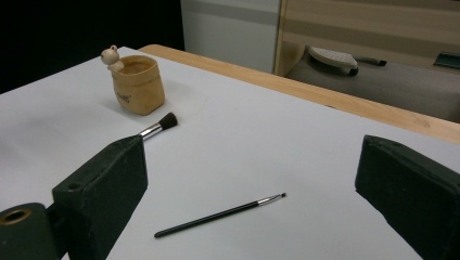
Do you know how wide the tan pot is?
Approx. 7.6 centimeters.
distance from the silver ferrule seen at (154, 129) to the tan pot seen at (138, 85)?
Approx. 7.4 centimeters.
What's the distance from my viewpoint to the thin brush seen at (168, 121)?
Approx. 36.3 centimeters.
